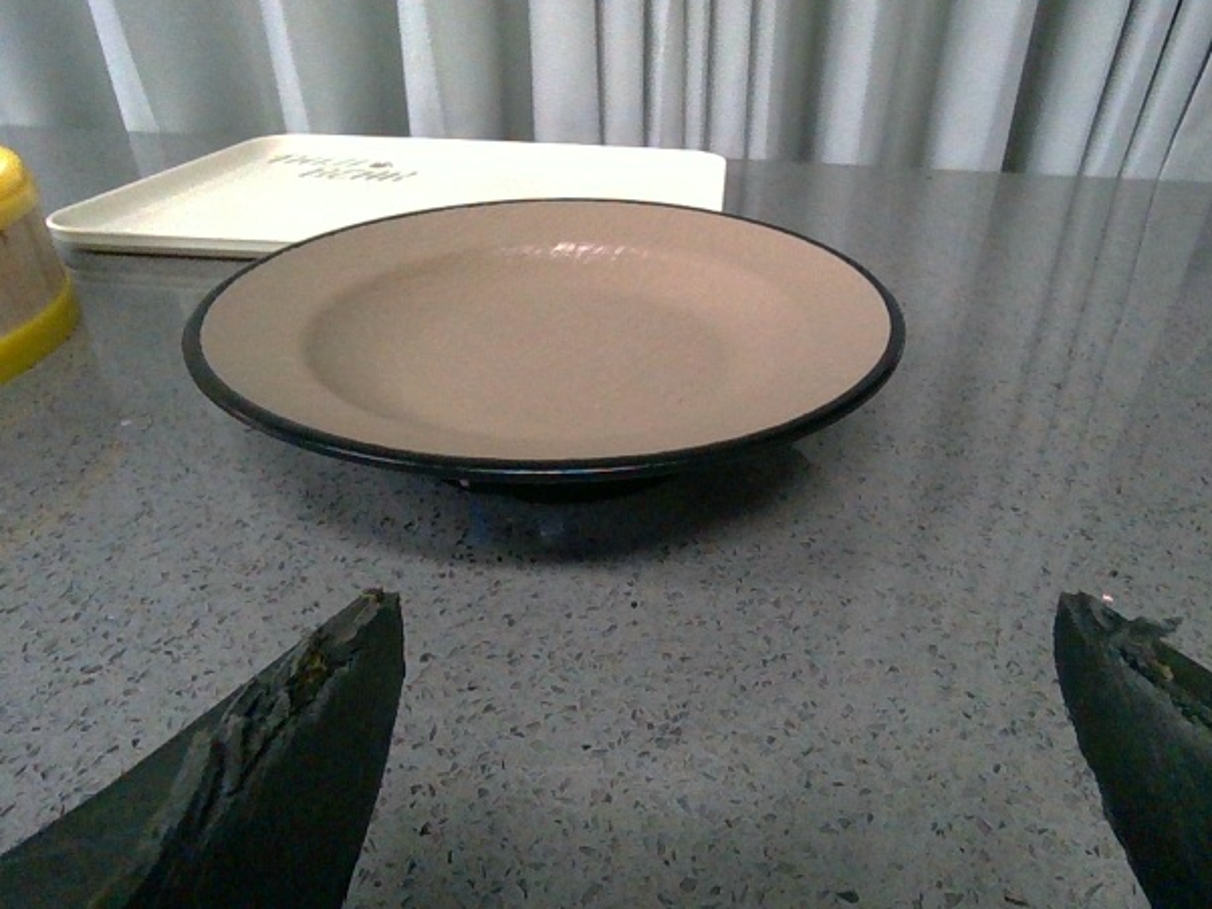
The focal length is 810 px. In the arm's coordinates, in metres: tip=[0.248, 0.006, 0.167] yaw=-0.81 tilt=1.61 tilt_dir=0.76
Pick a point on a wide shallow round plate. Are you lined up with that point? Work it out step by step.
Wide shallow round plate: pixel (527, 339)
Spot straight below the gripper: below the picture
Gap right in the picture ~ -0.055 m
Gap up in the picture ~ 0.211 m
Picture right, in the arm's axes = (cos(yaw), sin(yaw)) = (cos(-0.81), sin(-0.81)) = (0.689, -0.724)
Picture up, in the arm's axes = (-sin(yaw), cos(yaw)) = (0.724, 0.689)
Move = gap right * picture right + gap up * picture up = -0.055 * (0.689, -0.724) + 0.211 * (0.724, 0.689) = (0.115, 0.185) m
New position = tip + move = (0.248, 0.006) + (0.115, 0.185) = (0.363, 0.191) m
Distance to move = sqrt(0.115**2 + 0.185**2) = 0.218 m
Lined up (within 0.02 m)? 0.218 >= 0.02, so no
